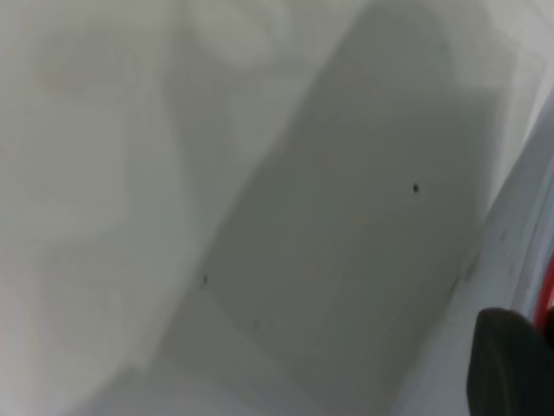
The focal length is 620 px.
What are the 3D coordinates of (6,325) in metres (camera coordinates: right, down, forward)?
(-0.093, 0.041, 0.218)

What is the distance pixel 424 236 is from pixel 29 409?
0.692ft

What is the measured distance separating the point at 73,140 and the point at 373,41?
18.7cm

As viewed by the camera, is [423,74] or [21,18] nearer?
[21,18]

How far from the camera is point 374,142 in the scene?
33.6 cm

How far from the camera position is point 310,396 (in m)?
0.275

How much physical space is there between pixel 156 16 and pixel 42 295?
134 mm

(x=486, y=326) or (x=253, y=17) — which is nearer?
(x=486, y=326)

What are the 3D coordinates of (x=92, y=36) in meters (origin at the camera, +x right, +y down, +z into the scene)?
(-0.077, -0.072, 0.266)

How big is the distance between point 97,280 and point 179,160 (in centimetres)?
6.4

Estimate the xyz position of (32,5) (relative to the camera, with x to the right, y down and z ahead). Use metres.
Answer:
(-0.098, -0.081, 0.255)

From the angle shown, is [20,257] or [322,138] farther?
[322,138]

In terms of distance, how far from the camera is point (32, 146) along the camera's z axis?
240 mm

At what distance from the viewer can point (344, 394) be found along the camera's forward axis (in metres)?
0.284

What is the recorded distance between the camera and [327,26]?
13.42 inches

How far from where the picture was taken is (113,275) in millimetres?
242

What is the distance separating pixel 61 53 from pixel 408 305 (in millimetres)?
202

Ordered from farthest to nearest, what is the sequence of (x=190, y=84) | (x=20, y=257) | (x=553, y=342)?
(x=190, y=84) > (x=20, y=257) > (x=553, y=342)

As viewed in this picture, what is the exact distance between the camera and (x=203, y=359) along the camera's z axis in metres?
0.252

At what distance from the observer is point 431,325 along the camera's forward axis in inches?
12.74

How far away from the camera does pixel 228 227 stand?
0.275 meters

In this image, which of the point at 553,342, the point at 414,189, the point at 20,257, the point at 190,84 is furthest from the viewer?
the point at 414,189

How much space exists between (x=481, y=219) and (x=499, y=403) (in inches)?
10.33
